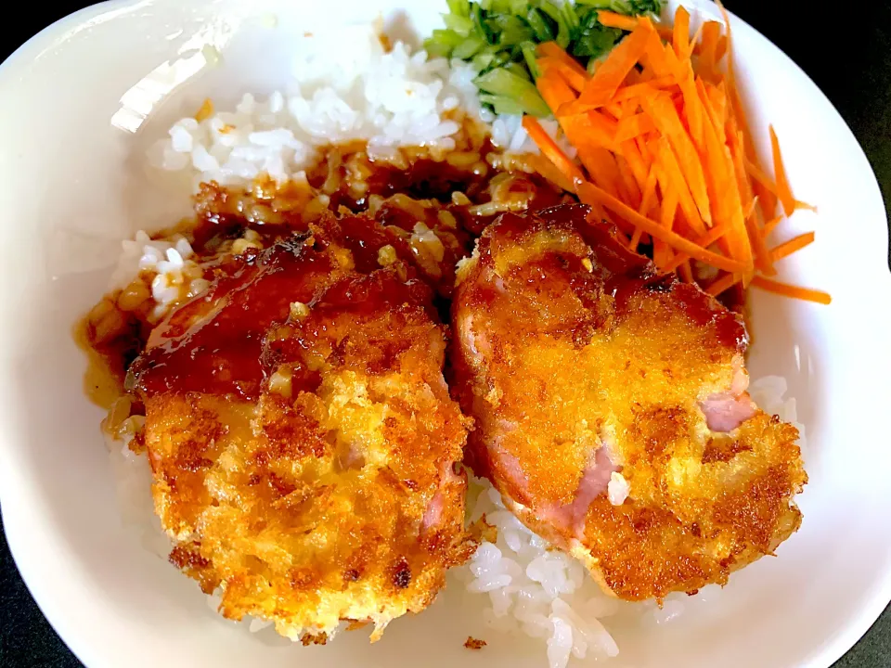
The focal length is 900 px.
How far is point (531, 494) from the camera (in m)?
0.212
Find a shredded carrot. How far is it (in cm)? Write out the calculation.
Location: (671, 152)
Opposite edges: (554, 44), (824, 302)
Apparent span = sqrt((824 - 554)**2 + (302 - 44)**2) = 373 px
Real span ~ 10.3 cm
Distance = focal length * real span / apparent span = 900 * 10.3 / 373 = 24.9 cm
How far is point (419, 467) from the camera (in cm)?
19.9
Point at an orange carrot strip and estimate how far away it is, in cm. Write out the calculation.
Location: (725, 193)
Opposite edges: (706, 102), (749, 271)
Apparent span = sqrt((749 - 706)**2 + (271 - 102)**2) = 174 px
Real span ~ 4.7 cm
Distance = focal length * real span / apparent span = 900 * 4.7 / 174 = 24.3 cm
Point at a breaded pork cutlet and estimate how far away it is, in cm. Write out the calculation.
Location: (306, 437)
Opposite edges: (284, 240), (325, 637)
Apparent span = sqrt((325 - 284)**2 + (637 - 240)**2) = 399 px
Real span ~ 8.8 cm
Distance = focal length * real span / apparent span = 900 * 8.8 / 399 = 19.8 cm
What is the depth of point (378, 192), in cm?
26.7
